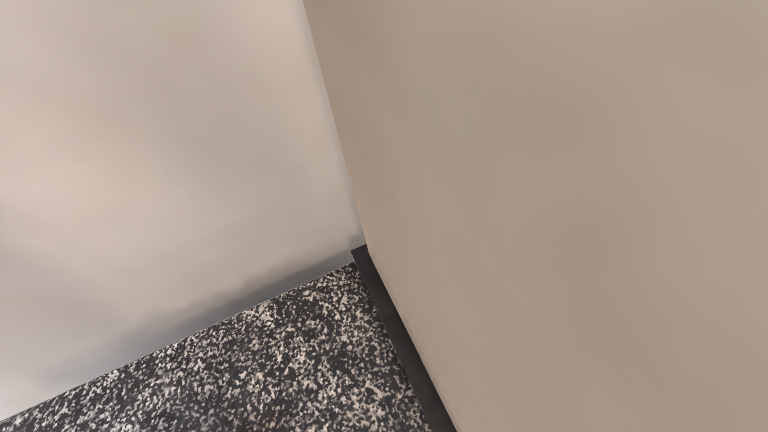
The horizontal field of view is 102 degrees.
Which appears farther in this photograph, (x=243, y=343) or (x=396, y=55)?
(x=243, y=343)

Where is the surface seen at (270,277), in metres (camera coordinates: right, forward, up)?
(-0.220, 0.606, -0.119)

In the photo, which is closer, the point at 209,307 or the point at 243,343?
the point at 243,343

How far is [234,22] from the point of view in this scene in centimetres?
27.6

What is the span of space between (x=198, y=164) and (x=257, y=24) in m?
0.171

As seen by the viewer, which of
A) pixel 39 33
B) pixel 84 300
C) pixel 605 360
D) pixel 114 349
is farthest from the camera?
pixel 114 349

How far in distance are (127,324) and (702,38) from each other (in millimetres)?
707

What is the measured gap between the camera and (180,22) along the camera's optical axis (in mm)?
260

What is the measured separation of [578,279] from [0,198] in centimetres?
47.4

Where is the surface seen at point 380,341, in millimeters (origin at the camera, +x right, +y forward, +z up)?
(-5, 447, -180)

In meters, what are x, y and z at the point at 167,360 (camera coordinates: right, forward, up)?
(-0.317, 0.457, -0.211)

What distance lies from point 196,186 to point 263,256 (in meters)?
0.196

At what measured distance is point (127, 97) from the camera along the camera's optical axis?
0.284m

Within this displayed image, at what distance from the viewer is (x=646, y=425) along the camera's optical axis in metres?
0.062

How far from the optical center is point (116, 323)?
51.2 cm

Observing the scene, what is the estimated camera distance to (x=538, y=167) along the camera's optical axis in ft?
0.200

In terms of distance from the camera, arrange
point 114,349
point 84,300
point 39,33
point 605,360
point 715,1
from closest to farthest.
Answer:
point 715,1 < point 605,360 < point 39,33 < point 84,300 < point 114,349

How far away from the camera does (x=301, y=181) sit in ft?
1.484

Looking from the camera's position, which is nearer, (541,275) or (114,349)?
(541,275)

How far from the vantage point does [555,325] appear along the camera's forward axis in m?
0.078

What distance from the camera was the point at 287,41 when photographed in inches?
12.04

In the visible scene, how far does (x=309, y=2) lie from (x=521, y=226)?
18.5 centimetres

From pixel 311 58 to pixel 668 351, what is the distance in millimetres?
356
